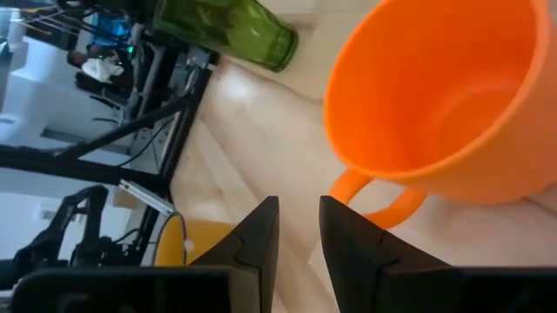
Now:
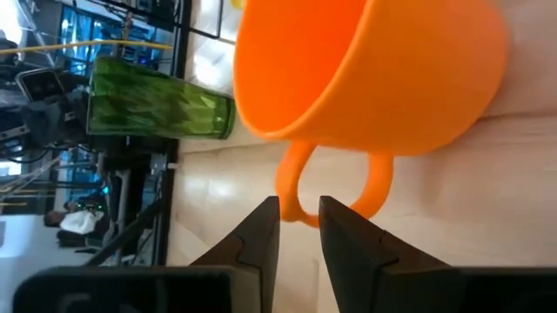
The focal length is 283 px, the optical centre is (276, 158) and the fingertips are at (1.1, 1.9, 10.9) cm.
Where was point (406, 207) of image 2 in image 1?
[420, 225]
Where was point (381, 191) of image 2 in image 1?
[407, 214]
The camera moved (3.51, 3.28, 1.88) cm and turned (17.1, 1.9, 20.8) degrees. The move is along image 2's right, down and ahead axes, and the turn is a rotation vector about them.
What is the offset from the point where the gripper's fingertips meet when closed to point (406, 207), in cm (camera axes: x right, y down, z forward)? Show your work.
In image 1: (420, 225)
Lens distortion: small
Corrected for the turn = (420, 225) rotated by (-17.1, -1.9, -20.8) degrees = (452, 258)
Disparity in y = 258 - 207 = 51 px
Pixels from centre = 258 - 158 = 100 px
Depth = (focal length * move down - pixels from centre * move ahead) / disparity = (283 * 3.28 - 100 * 1.88) / 51 = (928.24 - 188) / 51 = 740.24 / 51 = 14.5 cm
Right of the camera = (x - centre x) * depth / focal length = (406 - 276) * 14.5 / 283 = 6.7 cm
Down from the camera = (y - centre y) * depth / focal length = (207 - 158) * 14.5 / 283 = 2.5 cm
From the fingertips = (right, down, depth) - fingertips = (6.7, 2.5, 14.5) - (1.1, 1.9, 10.9) = (5.6, 0.6, 3.6) cm
Between the fingers? no
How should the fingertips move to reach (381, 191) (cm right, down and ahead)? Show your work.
In image 1: (407, 214)
Lens distortion: small
Corrected for the turn = (407, 214) rotated by (-17.1, -1.9, -20.8) degrees = (434, 251)
Disparity in y = 251 - 191 = 60 px
Pixels from centre = 251 - 158 = 93 px
Depth = (focal length * move down - pixels from centre * move ahead) / disparity = (283 * 3.28 - 93 * 1.88) / 60 = (928.24 - 174.84) / 60 = 753.4 / 60 = 12.6 cm
Right of the camera = (x - centre x) * depth / focal length = (381 - 276) * 12.6 / 283 = 4.7 cm
Down from the camera = (y - centre y) * depth / focal length = (191 - 158) * 12.6 / 283 = 1.5 cm
From the fingertips = (right, down, depth) - fingertips = (4.7, 1.5, 12.6) - (1.1, 1.9, 10.9) = (3.6, -0.4, 1.7) cm
Between the fingers? no
